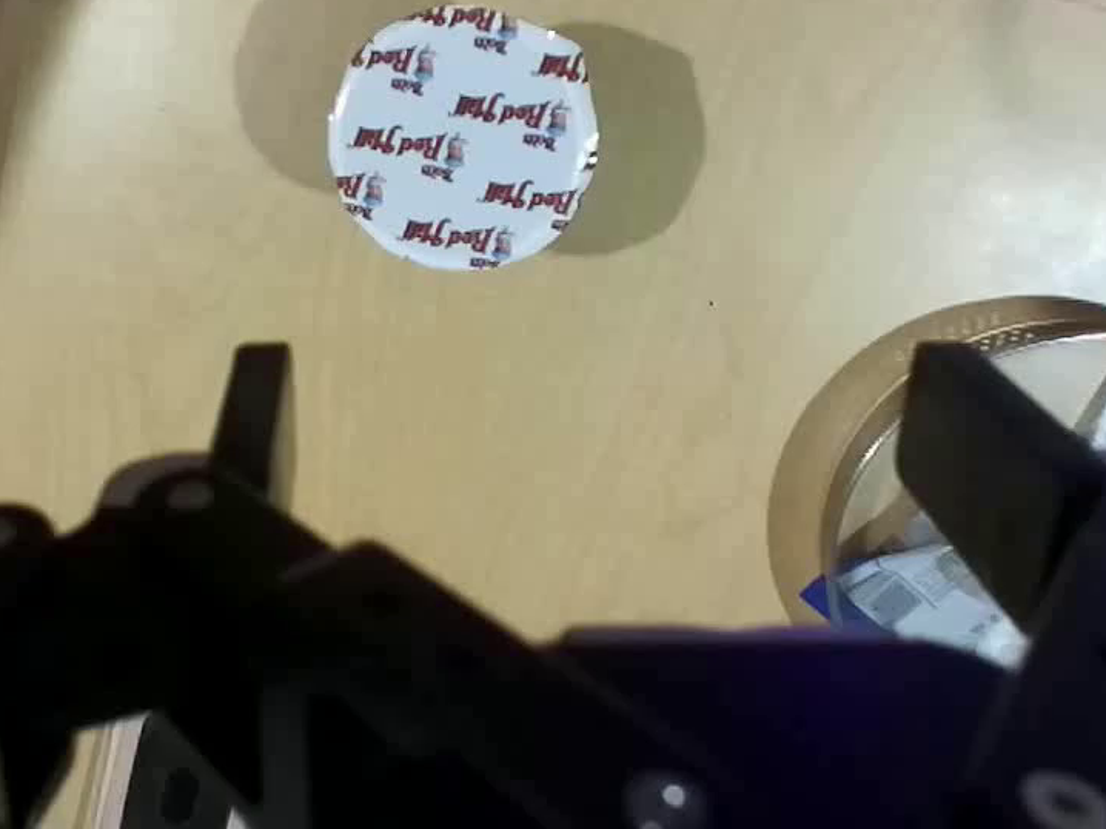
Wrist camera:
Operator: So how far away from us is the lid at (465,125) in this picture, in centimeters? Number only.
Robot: 40.8
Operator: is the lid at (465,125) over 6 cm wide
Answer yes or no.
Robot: Yes.
